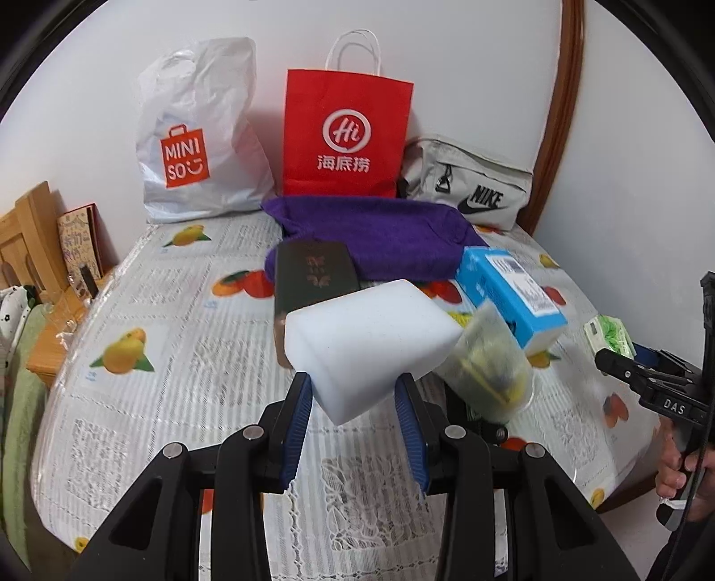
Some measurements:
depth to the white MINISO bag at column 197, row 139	30.6 centimetres
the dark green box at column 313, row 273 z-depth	25.2 centimetres
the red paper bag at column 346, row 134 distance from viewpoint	42.2 centimetres
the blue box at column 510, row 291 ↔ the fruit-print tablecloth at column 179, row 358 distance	37.1 centimetres
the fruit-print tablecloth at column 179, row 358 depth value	23.0 centimetres
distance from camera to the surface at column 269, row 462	6.8 centimetres
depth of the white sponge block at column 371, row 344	12.0 centimetres
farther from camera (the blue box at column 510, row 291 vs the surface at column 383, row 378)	the blue box at column 510, row 291
